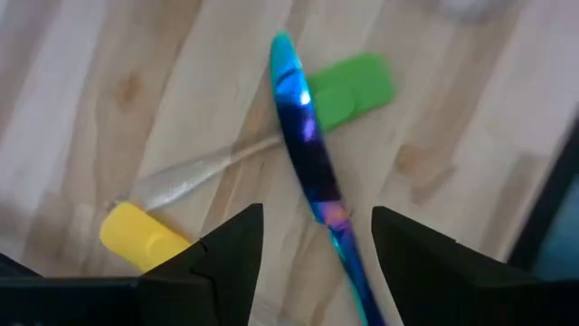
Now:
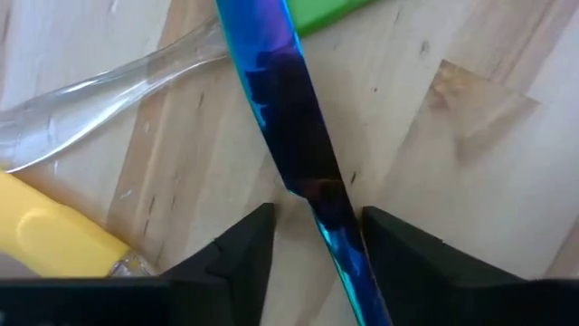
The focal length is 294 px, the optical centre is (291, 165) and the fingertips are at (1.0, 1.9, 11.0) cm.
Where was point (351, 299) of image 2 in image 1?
[353, 292]
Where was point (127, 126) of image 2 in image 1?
[215, 182]
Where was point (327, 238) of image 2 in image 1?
[338, 249]
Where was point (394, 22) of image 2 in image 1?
[375, 123]
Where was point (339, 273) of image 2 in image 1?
[345, 274]
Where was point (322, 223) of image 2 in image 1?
[335, 236]
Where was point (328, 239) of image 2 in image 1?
[339, 249]
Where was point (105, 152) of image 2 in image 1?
[201, 198]
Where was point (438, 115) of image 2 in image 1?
[400, 176]
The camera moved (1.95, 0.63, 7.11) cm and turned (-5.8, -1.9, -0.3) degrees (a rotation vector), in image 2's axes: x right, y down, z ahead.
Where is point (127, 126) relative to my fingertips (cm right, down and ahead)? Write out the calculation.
Same point in image 1: (215, 182)
Lens distortion: small
With the camera's turn undone = (215, 182) rotated by (5.8, 1.9, 0.3) degrees = (225, 152)
Disparity in x = 225 − 127 = 98 px
Pixels from centre = 225 − 291 = -66 px
Depth = (focal length × move right − pixels from centre × move ahead) ÷ disparity = (294 × 1.95 − (-66) × 7.11) ÷ 98 = (573.3 − (-469.26)) ÷ 98 = 1042.56 ÷ 98 = 10.6 cm
Right of the camera = (x − centre x) × depth ÷ focal length = (127 − 291) × 10.6 ÷ 294 = -5.9 cm
Down from the camera = (y − centre y) × depth ÷ focal length = (126 − 165) × 10.6 ÷ 294 = -1.4 cm
From the fingertips = (right, down, depth) − fingertips = (-5.9, -1.4, 10.6) − (1.0, 1.9, 11.0) = (-6.9, -3.3, -0.4) cm
Would the fingertips close on that exact spot? no
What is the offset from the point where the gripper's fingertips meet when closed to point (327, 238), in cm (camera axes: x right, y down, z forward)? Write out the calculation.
Same point in image 1: (338, 249)
Lens distortion: small
With the camera's turn undone = (338, 249) rotated by (5.8, 1.9, 0.3) degrees = (346, 218)
Disparity in y = 218 − 238 = -20 px
Pixels from centre = 218 − 165 = 53 px
Depth = (focal length × move down − pixels from centre × move ahead) ÷ disparity = (294 × 0.63 − 53 × 7.11) ÷ (-20) = (185.22 − 376.83) ÷ (-20) = -191.61 ÷ (-20) = 9.6 cm
Right of the camera = (x − centre x) × depth ÷ focal length = (327 − 291) × 9.6 ÷ 294 = 1.2 cm
Down from the camera = (y − centre y) × depth ÷ focal length = (238 − 165) × 9.6 ÷ 294 = 2.4 cm
From the fingertips = (right, down, depth) − fingertips = (1.2, 2.4, 9.6) − (1.0, 1.9, 11.0) = (0.2, 0.5, -1.4) cm
Would the fingertips close on that exact spot? yes
